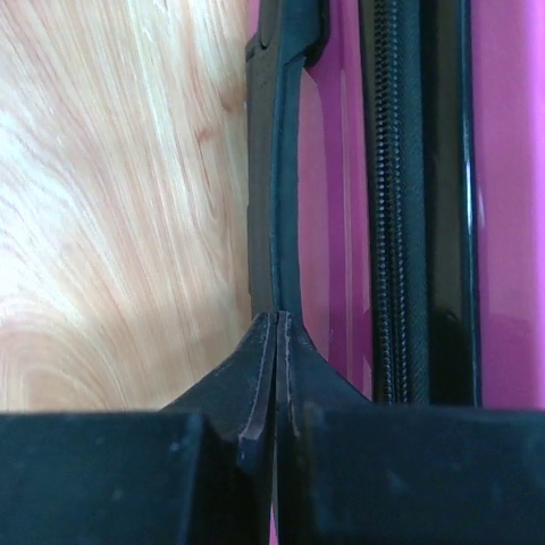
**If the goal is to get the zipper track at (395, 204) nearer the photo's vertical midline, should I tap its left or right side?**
right

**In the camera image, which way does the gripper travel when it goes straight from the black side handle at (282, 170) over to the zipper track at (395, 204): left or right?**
right

